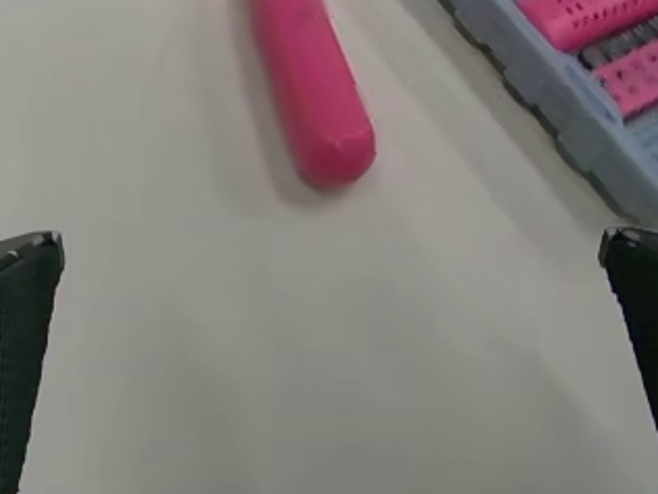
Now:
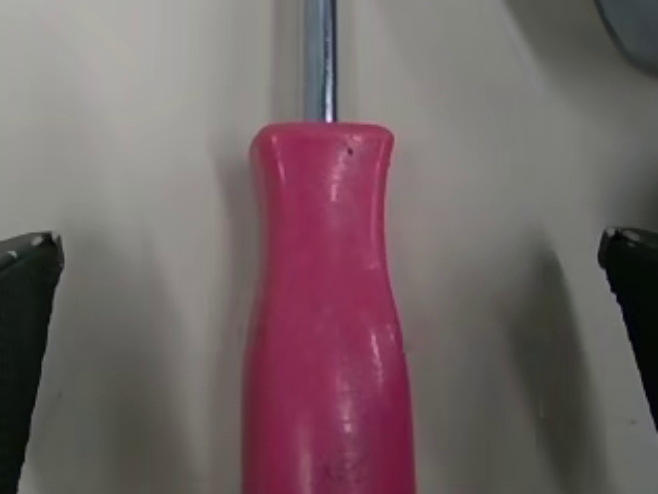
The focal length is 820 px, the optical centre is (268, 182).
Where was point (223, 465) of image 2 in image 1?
[251, 67]
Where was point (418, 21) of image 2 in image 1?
out of view
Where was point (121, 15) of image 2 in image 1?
out of view
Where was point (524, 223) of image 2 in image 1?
out of view
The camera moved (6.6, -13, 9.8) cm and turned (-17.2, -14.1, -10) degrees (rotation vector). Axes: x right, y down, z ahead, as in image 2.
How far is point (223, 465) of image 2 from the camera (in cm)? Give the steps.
Match in image 1: (251, 67)
Lens distortion: small
With the camera's turn undone = (251, 67) rotated by (17.2, 14.1, 10) degrees = (512, -194)
Shift in y = -194 - 465 = -659 px
Pixels from centre = -194 - 182 = -376 px
Depth = (focal length × move down - pixels from centre × move ahead) / shift = (820 × (-13) - (-376) × 9.8) / (-659) = (-10660 - (-3684.8)) / (-659) = -6975.2 / (-659) = 10.6 cm
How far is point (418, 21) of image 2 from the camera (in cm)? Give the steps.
Match in image 1: out of view, so can't triangulate
Estimated depth ≈ 12.1 cm
